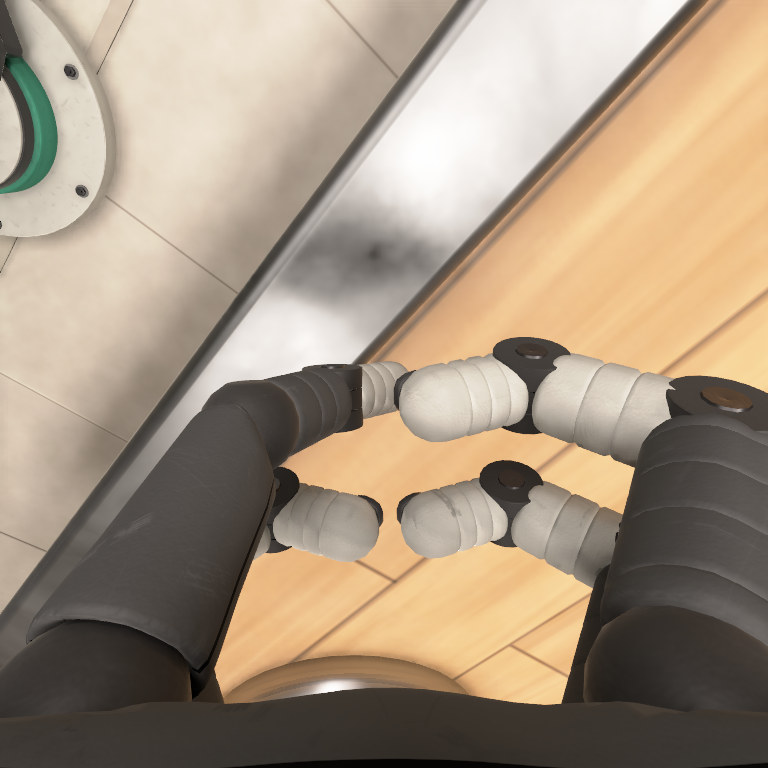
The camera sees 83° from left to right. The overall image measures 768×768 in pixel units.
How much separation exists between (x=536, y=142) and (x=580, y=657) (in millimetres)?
157

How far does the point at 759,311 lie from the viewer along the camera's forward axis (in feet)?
0.752

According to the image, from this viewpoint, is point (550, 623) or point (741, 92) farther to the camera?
point (550, 623)

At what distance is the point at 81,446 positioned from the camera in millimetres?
1293

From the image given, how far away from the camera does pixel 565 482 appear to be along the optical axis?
280 millimetres

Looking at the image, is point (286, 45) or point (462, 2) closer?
point (462, 2)

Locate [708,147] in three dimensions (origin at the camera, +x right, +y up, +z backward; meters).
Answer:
(0.143, 0.104, -0.190)

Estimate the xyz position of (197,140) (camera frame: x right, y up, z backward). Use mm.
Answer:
(-403, 526, -933)

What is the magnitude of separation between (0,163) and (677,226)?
1.110 meters

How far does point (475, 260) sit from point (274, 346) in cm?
10.4

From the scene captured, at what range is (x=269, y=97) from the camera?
2.963 feet

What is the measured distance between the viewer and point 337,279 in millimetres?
175

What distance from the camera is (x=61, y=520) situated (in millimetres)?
1427

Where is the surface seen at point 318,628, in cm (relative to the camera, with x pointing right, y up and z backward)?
(-5.2, -19.3, -34.1)

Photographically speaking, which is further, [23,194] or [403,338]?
[23,194]

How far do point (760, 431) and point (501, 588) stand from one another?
0.304 m

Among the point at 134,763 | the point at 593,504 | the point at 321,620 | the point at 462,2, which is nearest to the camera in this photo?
the point at 134,763

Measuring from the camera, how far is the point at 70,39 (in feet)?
2.700

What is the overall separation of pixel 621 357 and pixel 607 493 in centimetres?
10.1

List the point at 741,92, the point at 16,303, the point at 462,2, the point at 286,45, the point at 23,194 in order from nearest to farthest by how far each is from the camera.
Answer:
the point at 462,2 < the point at 741,92 < the point at 286,45 < the point at 23,194 < the point at 16,303

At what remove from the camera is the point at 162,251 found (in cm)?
103.9

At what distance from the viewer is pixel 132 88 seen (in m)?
0.884

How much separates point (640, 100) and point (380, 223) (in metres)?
0.123
